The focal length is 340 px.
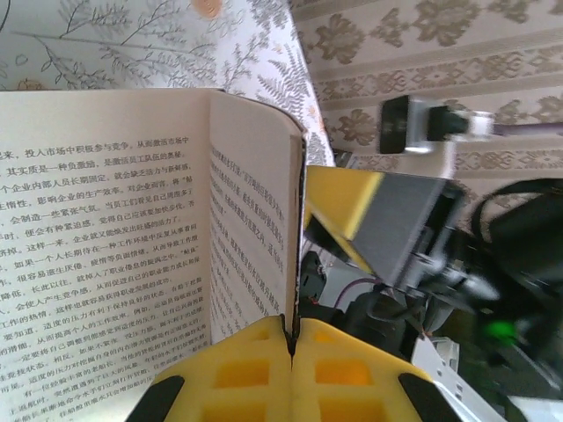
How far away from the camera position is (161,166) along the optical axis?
0.15 metres

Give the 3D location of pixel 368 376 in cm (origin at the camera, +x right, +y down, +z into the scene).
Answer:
(1.6, 3.2, 6.6)

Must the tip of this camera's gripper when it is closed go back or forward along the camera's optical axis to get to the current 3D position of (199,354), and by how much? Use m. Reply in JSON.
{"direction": "back", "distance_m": 0.022}

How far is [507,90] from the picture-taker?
43.4 centimetres

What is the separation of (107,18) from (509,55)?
0.43 meters

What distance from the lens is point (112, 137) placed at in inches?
5.40

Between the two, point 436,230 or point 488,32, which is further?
point 488,32

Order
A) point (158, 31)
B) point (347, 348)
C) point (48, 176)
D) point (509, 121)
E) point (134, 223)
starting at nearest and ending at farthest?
point (347, 348), point (48, 176), point (134, 223), point (158, 31), point (509, 121)

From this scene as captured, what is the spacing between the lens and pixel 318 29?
1.571 feet

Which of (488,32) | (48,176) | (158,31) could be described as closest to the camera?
(48,176)

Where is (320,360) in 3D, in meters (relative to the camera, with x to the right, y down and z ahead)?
(0.008, 0.031, 0.071)

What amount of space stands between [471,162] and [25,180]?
0.56 metres

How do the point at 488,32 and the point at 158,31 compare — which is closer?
the point at 158,31

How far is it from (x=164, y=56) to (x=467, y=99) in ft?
1.30

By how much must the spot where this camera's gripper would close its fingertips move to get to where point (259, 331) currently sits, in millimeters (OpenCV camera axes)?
(-8, -5, -11)

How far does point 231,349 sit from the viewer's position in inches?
2.93

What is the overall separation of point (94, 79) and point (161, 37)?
0.07m

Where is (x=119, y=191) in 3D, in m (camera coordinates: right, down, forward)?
(-0.071, -0.009, 0.146)

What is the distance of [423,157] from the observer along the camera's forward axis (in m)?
0.24

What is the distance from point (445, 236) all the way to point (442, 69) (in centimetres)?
34.0

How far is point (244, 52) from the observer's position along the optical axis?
13.37 inches

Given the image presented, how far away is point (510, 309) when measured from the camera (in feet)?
0.71

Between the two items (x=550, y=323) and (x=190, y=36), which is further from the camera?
(x=190, y=36)

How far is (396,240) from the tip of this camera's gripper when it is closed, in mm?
92

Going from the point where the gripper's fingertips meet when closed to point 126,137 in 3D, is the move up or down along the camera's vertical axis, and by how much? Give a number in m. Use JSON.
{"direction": "up", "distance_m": 0.065}

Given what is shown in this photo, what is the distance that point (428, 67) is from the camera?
45.2 cm

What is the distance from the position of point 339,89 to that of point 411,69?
108 mm
